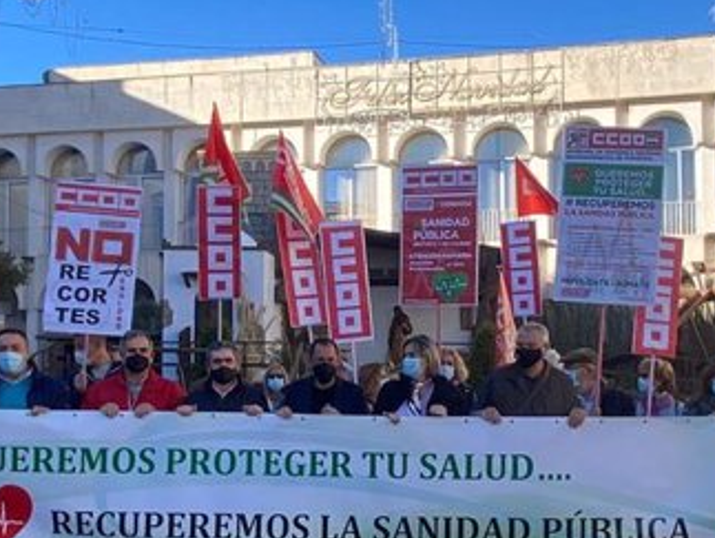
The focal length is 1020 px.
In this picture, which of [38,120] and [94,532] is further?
[38,120]

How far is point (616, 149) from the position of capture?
25.1ft

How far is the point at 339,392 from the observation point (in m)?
7.03

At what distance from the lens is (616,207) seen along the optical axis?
7.64 m

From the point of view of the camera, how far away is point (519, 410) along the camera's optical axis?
22.2 feet

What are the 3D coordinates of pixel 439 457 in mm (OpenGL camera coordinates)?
(537, -1232, -6602)

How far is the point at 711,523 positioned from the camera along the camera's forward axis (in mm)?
6479

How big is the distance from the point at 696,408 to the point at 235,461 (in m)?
3.26

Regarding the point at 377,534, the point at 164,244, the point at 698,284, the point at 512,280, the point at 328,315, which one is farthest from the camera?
the point at 164,244

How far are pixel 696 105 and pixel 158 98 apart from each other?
18.5 m

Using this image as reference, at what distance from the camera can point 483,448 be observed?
6.58 metres

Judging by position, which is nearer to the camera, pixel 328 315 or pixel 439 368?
pixel 439 368

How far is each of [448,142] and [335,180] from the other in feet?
13.7

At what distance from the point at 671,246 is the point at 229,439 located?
15.0 ft

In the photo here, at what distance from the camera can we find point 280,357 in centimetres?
1732

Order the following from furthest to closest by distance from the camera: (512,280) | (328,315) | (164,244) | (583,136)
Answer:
(164,244) > (512,280) > (328,315) > (583,136)

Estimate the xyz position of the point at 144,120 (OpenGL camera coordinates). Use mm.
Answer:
(-7507, 5231, -36877)

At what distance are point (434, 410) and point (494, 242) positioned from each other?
25728mm

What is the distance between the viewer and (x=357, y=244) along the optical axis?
9.93m

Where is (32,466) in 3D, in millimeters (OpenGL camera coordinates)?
(-2114, -1286, -6697)

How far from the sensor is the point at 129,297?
25.3 feet

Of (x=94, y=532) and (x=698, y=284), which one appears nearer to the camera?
(x=94, y=532)

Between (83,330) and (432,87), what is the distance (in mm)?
28446
